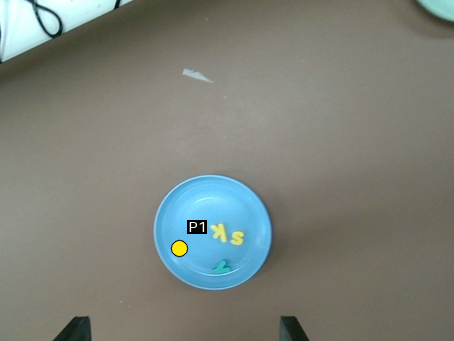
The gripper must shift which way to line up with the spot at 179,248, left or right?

left

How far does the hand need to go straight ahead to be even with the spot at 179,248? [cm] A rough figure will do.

40

